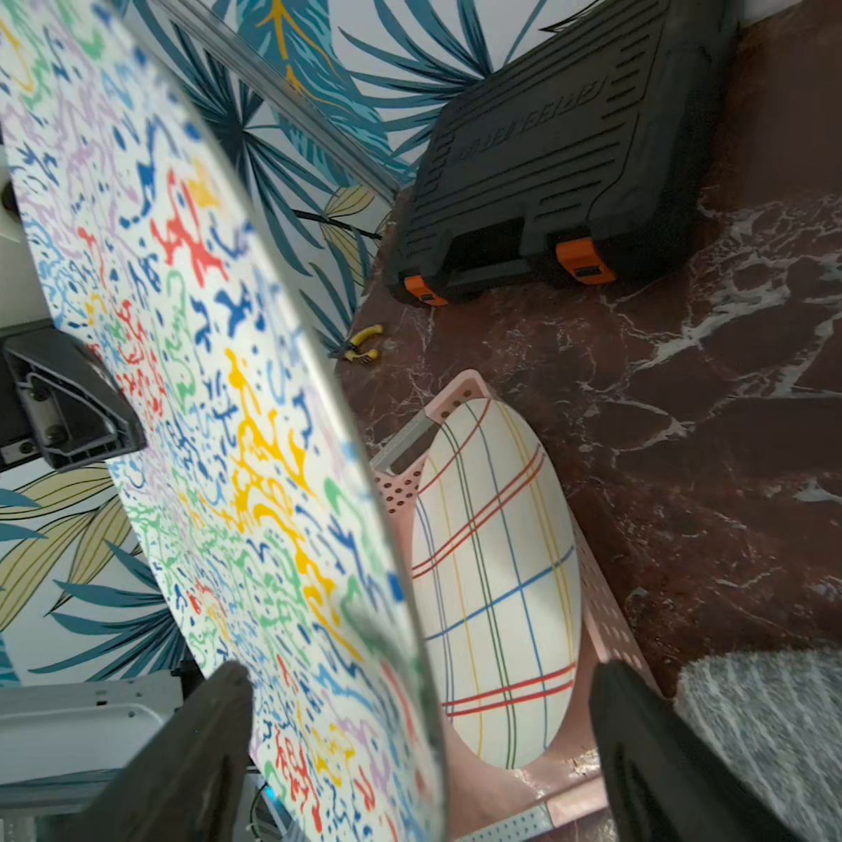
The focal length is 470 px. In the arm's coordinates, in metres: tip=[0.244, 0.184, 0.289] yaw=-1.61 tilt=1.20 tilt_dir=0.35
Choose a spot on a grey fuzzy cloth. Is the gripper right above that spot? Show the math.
Grey fuzzy cloth: pixel (807, 723)
Going straight down, the gripper lands at: (752, 723)
Offset right in the image ≈ 0.023 m
Offset up in the image ≈ 0.000 m
Image right, in the arm's axes = (cos(yaw), sin(yaw)) = (cos(-1.61), sin(-1.61)) = (-0.039, -0.999)
Image up, in the arm's axes = (-sin(yaw), cos(yaw)) = (0.999, -0.039)
Move = offset right × image right + offset up × image up = 0.023 × (-0.039, -0.999) + 0.000 × (0.999, -0.039) = (-0.001, -0.023) m
New position = tip + move = (0.244, 0.184) + (-0.001, -0.023) = (0.243, 0.161) m
Distance to move = √((-0.001)² + (-0.023)²) = 0.023 m
Lined up (within 0.02 m)? 0.023 ≥ 0.02, so no
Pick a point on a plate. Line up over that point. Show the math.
Plate: pixel (494, 536)
Going straight down, the gripper lands at: (752, 723)
Offset right in the image ≈ -0.134 m
Offset up in the image ≈ 0.119 m
Image right, in the arm's axes = (cos(yaw), sin(yaw)) = (cos(-1.61), sin(-1.61)) = (-0.039, -0.999)
Image up, in the arm's axes = (-sin(yaw), cos(yaw)) = (0.999, -0.039)
Move = offset right × image right + offset up × image up = -0.134 × (-0.039, -0.999) + 0.119 × (0.999, -0.039) = (0.124, 0.129) m
New position = tip + move = (0.244, 0.184) + (0.124, 0.129) = (0.368, 0.313) m
Distance to move = √(0.124² + 0.129²) = 0.179 m
Already lined up (within 0.02 m)? 0.179 ≥ 0.02, so no
